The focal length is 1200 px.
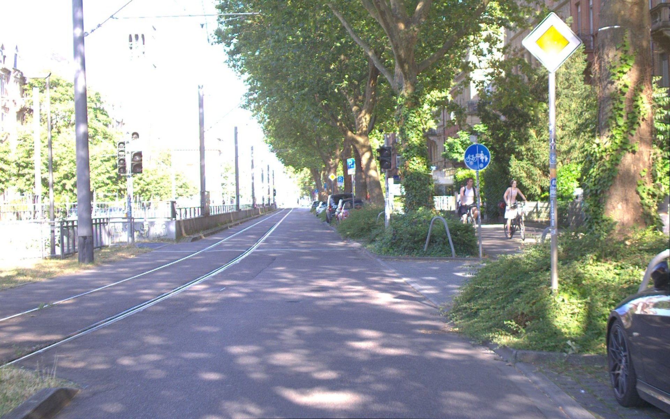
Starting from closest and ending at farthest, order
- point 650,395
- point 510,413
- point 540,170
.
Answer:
point 650,395 → point 510,413 → point 540,170

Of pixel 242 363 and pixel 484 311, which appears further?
pixel 484 311

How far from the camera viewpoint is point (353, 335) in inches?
544

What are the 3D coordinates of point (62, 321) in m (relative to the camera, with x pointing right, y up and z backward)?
(-3.52, -1.51, -15.59)

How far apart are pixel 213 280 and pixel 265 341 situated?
10.5 meters

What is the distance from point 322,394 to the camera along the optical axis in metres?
9.46

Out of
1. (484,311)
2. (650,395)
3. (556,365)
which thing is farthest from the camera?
(484,311)

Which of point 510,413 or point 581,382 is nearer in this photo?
point 510,413

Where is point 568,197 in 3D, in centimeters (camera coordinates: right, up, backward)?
(880, 30, -4470)

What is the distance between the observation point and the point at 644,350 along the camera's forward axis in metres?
7.75

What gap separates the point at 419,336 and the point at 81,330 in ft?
13.5

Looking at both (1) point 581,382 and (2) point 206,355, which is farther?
(2) point 206,355

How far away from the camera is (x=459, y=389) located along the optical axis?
9.72 metres

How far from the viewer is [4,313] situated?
1707 cm

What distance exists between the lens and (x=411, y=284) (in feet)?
72.8

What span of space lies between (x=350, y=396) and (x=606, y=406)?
1.97 meters

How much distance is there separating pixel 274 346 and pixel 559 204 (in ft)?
112

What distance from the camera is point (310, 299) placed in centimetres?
1871

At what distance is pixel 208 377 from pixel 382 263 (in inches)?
772

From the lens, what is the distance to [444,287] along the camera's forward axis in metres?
20.6

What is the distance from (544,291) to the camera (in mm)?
11953

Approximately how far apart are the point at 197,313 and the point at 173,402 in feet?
24.5

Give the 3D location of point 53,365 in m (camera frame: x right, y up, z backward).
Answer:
(-2.65, -1.50, -11.34)
